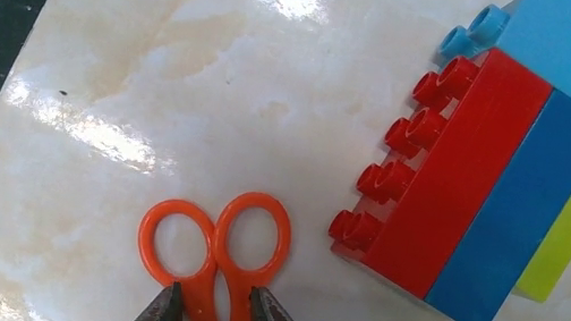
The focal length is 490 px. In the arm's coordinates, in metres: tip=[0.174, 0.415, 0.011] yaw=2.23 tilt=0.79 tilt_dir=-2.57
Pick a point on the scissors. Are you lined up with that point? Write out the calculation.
Scissors: at (244, 279)
Where the gripper would land if it went straight down: (215, 296)
Gap right in the picture ≈ 0.009 m
Gap up in the picture ≈ 0.005 m
Picture right, in the arm's axes = (cos(yaw), sin(yaw)) = (cos(2.23), sin(2.23)) = (-0.612, 0.790)
Picture up, in the arm's axes = (-sin(yaw), cos(yaw)) = (-0.790, -0.612)
Move = gap right × picture right + gap up × picture up = 0.009 × (-0.612, 0.790) + 0.005 × (-0.790, -0.612) = (-0.009, 0.004) m
Target = tip + move = (0.174, 0.415) + (-0.009, 0.004) = (0.165, 0.419) m
Distance to move = √((-0.009)² + 0.004²) = 0.010 m
Lined up (within 0.02 m)? 0.010 < 0.02, so yes
